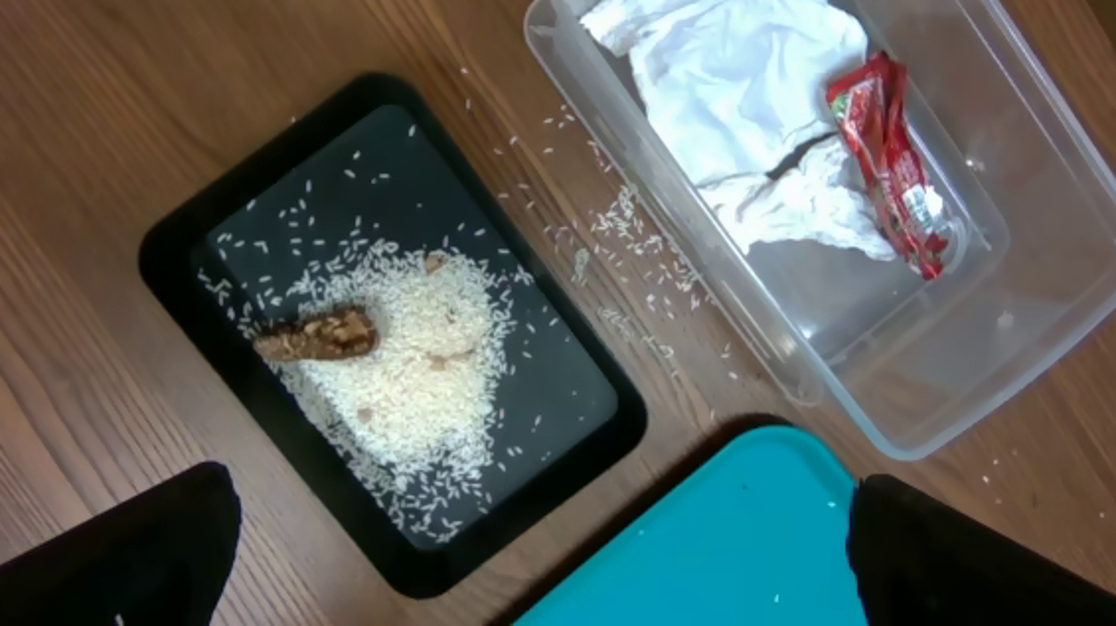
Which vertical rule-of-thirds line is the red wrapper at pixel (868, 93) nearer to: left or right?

right

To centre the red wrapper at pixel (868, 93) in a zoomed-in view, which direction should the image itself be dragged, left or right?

left

